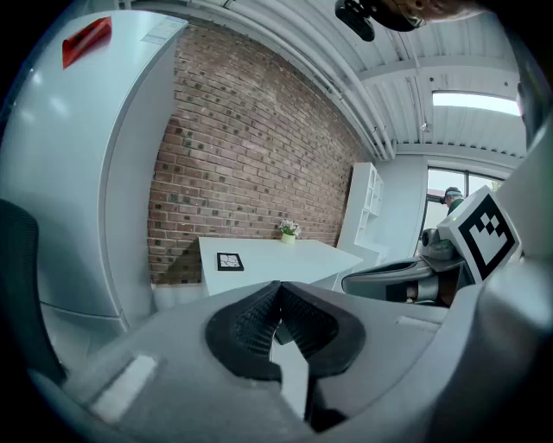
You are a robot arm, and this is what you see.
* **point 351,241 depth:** 1.609 m
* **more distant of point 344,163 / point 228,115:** point 344,163
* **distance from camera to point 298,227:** 1.091 m
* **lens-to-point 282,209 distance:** 1.157 m
